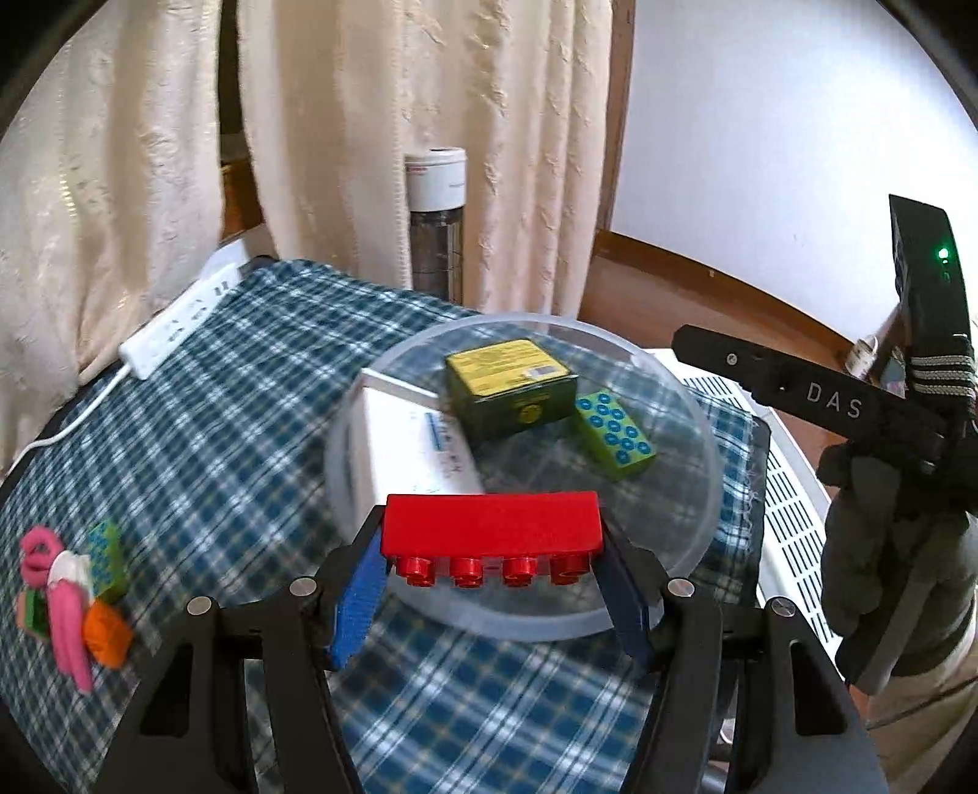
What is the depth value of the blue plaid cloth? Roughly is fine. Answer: about 0.24m
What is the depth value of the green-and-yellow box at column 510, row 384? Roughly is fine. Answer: about 0.21m
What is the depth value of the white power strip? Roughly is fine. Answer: about 0.30m
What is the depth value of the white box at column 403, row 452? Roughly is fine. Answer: about 0.18m
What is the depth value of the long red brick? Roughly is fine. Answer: about 0.10m
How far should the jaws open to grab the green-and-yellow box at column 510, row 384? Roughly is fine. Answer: about 0.08m
